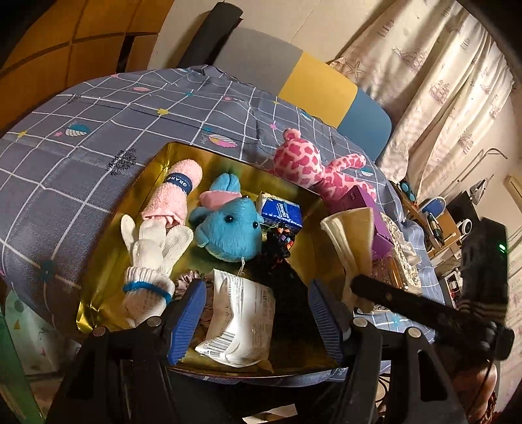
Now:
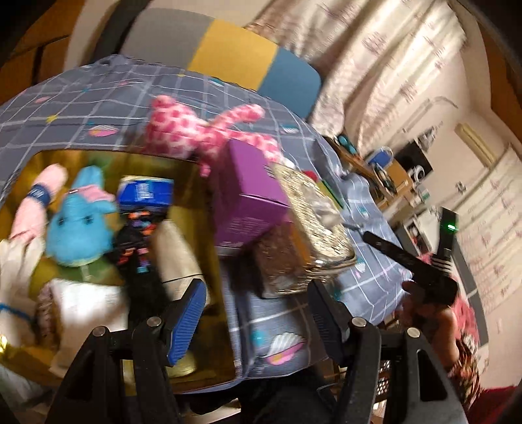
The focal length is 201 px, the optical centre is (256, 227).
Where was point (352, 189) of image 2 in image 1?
[411, 236]
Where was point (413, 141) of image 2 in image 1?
[464, 191]
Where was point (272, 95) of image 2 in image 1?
[350, 135]
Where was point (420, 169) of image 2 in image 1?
[468, 221]
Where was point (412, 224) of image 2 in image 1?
[452, 277]
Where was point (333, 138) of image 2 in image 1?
[397, 183]
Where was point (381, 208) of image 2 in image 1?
[429, 257]
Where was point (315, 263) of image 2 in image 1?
[404, 288]
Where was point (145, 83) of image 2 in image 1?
[247, 104]
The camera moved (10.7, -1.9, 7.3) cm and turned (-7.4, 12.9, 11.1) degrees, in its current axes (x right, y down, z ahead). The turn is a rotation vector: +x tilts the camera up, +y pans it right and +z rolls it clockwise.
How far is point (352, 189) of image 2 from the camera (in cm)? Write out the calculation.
Same point in image 1: (411, 236)
Lens distortion: too large to triangulate
Depth by eye: about 68.7 cm
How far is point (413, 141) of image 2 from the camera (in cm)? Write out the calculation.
Same point in image 1: (464, 191)
Lens distortion: too large to triangulate
Depth by eye: about 182.2 cm
